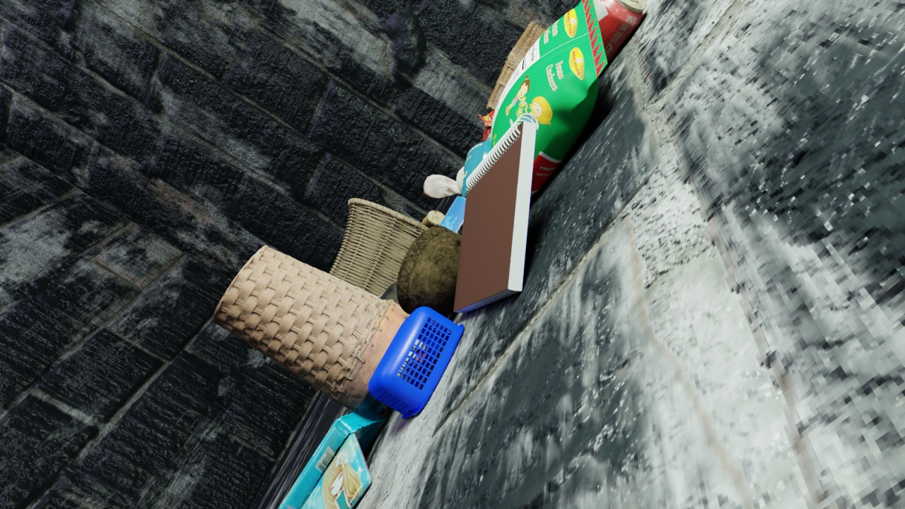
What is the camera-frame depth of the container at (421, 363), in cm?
73.1
